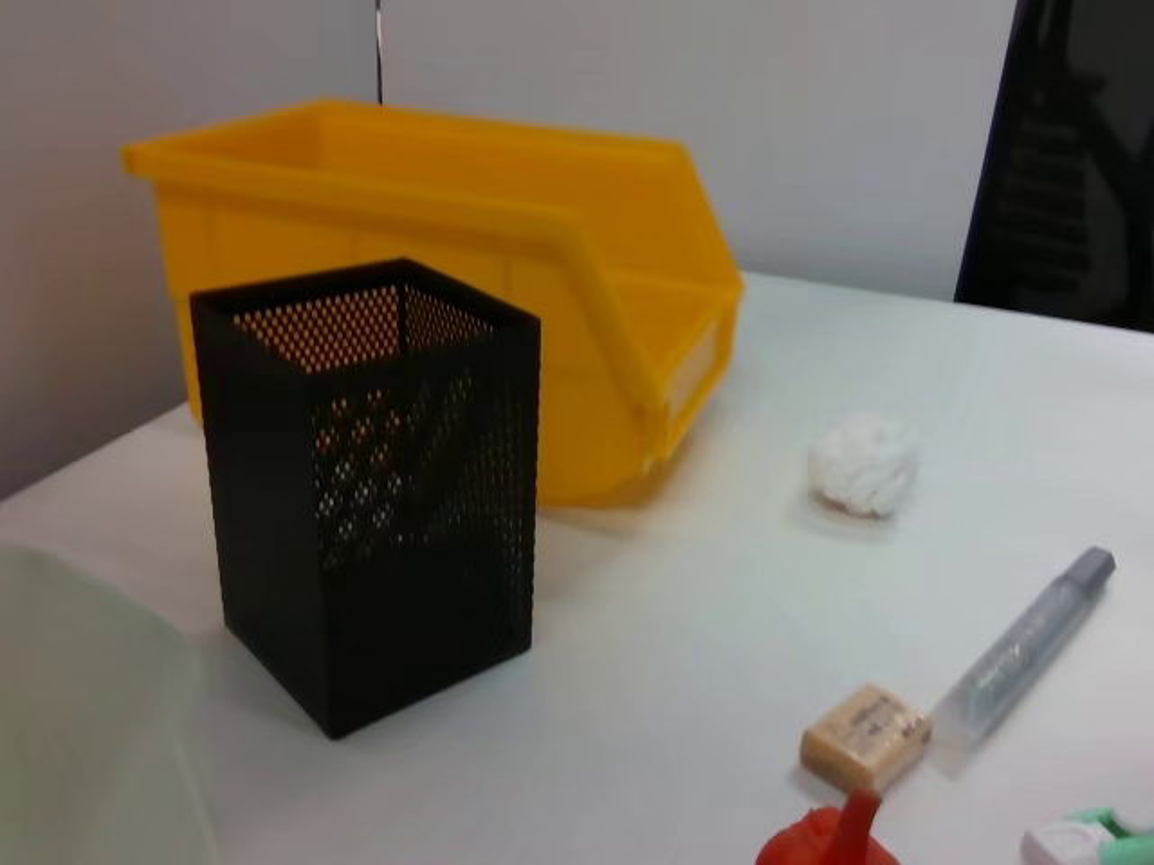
What's the grasp width for the pen holder?
Answer:
About 96 mm, judging by the image.
What distance separates the pen holder located at (x=370, y=487) from the yellow bin located at (x=451, y=235)?
Answer:
approx 129 mm
